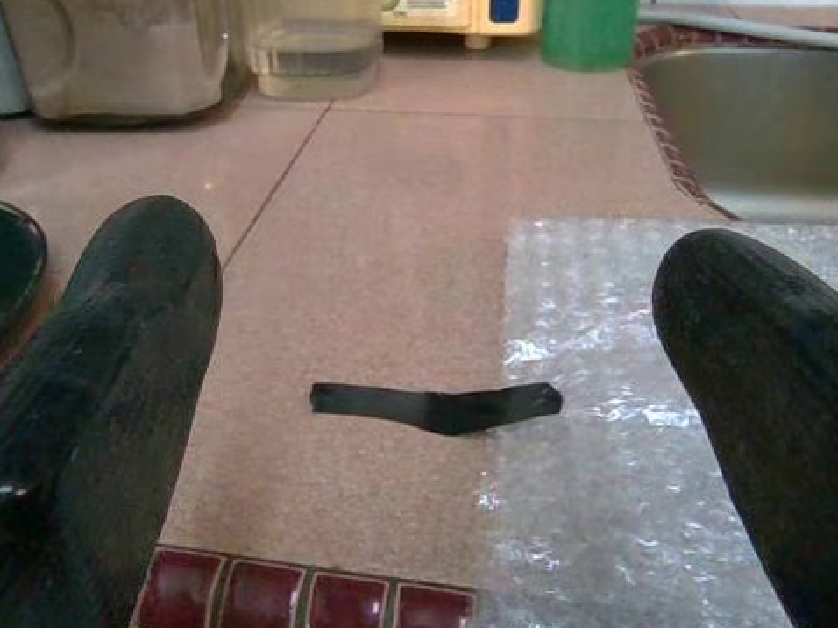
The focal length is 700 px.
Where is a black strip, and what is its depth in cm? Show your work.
Position in the image: (433, 407)
Endpoints: (312, 409), (560, 409)
Apparent size = 560 - 312 = 248 px
True size ≈ 7.5 cm
Distance = focal length · true size / apparent size = 700 · 7.5 / 248 = 21.2 cm
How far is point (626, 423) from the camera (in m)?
0.187
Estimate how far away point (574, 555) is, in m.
0.158
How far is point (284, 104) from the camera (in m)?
0.445
